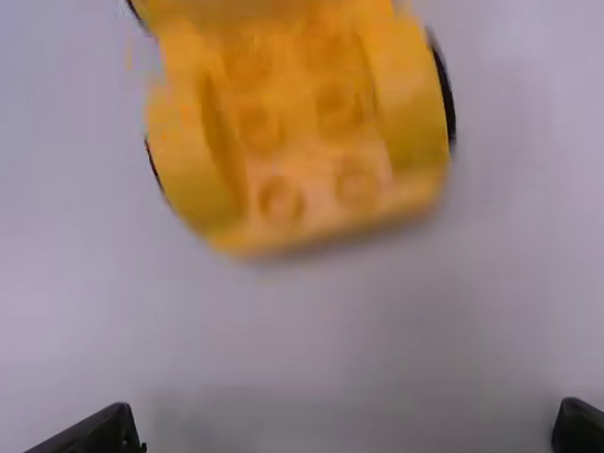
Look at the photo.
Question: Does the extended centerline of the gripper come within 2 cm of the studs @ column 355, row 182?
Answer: no

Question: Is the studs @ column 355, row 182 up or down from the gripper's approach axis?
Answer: up

